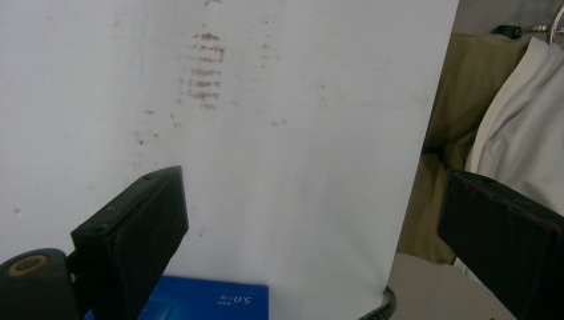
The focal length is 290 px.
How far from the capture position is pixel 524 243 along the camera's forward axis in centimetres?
6.5

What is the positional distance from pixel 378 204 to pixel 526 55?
0.27 meters

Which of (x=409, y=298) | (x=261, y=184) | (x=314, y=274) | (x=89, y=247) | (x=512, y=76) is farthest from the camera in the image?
(x=409, y=298)

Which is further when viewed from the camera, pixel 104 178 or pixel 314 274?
pixel 314 274

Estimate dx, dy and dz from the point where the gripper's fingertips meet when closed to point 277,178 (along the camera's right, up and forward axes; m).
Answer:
(-0.015, -0.010, 0.188)

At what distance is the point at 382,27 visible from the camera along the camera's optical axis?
0.933ft

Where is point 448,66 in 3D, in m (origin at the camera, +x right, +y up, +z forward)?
(0.236, 0.134, 0.407)

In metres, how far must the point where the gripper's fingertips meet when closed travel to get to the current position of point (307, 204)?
0.20

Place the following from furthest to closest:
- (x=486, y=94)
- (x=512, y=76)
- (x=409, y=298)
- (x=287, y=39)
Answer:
(x=409, y=298)
(x=486, y=94)
(x=512, y=76)
(x=287, y=39)

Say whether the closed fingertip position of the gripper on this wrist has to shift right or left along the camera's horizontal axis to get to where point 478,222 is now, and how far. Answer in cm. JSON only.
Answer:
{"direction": "right", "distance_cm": 4.3}

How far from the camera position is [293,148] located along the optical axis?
0.30 m

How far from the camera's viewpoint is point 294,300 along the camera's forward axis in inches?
13.03

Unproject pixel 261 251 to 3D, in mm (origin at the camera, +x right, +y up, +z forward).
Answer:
(-23, -99, 315)

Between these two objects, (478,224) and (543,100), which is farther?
(543,100)

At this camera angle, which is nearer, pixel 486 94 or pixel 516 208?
pixel 516 208

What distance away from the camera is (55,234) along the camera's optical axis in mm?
290

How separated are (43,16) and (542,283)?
366mm

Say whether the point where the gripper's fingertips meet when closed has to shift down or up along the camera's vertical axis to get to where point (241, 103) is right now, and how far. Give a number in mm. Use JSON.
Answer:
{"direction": "up", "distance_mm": 64}

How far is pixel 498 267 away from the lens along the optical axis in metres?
0.07

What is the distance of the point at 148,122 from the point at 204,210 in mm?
103

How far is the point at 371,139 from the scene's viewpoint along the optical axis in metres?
0.30

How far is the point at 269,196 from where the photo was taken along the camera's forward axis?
0.30 metres

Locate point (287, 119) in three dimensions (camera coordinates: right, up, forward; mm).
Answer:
(6, 42, 292)

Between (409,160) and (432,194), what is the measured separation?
159mm

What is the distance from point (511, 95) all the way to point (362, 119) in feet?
0.73

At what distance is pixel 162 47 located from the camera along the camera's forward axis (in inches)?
10.54

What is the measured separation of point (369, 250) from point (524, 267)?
27.9cm
